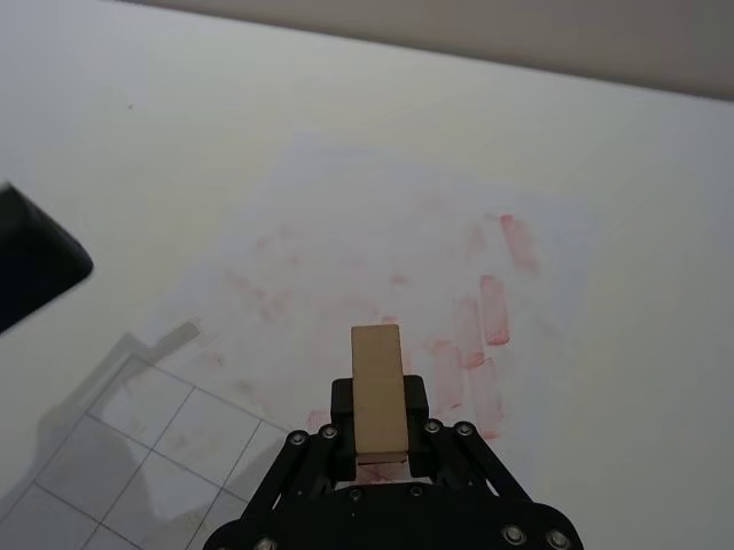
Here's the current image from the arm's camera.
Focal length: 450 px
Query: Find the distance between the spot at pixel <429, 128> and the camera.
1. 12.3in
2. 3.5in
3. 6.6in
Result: 1
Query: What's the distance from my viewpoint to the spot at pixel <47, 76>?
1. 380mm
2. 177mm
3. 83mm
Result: 1
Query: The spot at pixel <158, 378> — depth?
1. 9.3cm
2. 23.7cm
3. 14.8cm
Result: 2
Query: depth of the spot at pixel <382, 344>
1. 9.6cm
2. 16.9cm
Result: 2
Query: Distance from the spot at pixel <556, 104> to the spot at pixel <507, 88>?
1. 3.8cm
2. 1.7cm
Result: 1
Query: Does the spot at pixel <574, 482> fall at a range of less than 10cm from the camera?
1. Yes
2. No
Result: 2
